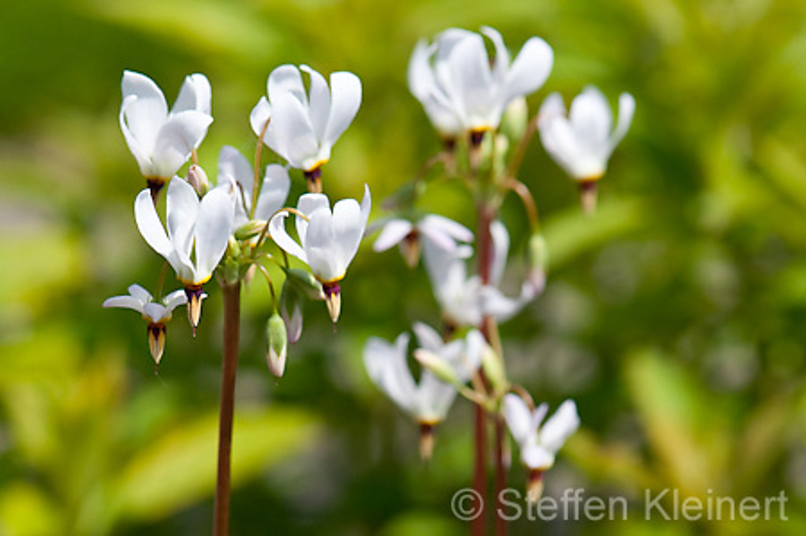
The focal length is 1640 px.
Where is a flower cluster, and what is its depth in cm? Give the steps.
Location: (450, 246)
Edge pixels: (482, 465), (500, 34)
Apparent size = sqrt((500 - 482)^2 + (465 - 34)^2) = 431 px
Real size: about 9.4 cm
Depth = focal length * real size / apparent size = 1640 * 9.4 / 431 = 35.8 cm
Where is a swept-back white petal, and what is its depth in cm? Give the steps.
Location: (212, 232)
Edge pixels: (201, 282), (221, 190)
Apparent size = sqrt((221 - 201)^2 + (282 - 190)^2) = 94 px
Real size: about 1.6 cm
Depth = focal length * real size / apparent size = 1640 * 1.6 / 94 = 27.9 cm
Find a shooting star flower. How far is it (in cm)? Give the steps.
Location: (163, 126)
Edge pixels: (154, 196), (188, 76)
Apparent size = sqrt((188 - 154)^2 + (196 - 76)^2) = 125 px
Real size: about 2.3 cm
Depth = focal length * real size / apparent size = 1640 * 2.3 / 125 = 30.2 cm
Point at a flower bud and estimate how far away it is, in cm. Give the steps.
Location: (276, 345)
Edge pixels: (276, 312), (278, 377)
Apparent size = sqrt((278 - 276)^2 + (377 - 312)^2) = 65 px
Real size: about 1.2 cm
Depth = focal length * real size / apparent size = 1640 * 1.2 / 65 = 30.3 cm
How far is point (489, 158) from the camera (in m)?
0.355
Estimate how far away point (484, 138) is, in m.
0.350
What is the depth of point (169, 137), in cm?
29.3
